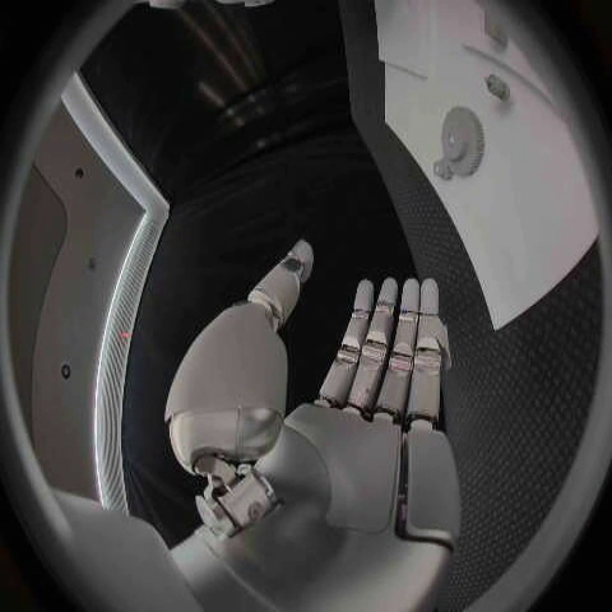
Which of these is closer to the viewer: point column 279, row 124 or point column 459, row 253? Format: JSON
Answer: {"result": "point column 459, row 253"}
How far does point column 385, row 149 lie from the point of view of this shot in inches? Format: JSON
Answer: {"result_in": 12.0}
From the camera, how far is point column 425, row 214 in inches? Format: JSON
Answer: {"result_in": 8.8}
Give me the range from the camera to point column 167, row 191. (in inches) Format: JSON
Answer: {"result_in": 51.5}
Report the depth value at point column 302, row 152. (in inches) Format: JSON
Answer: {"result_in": 40.0}
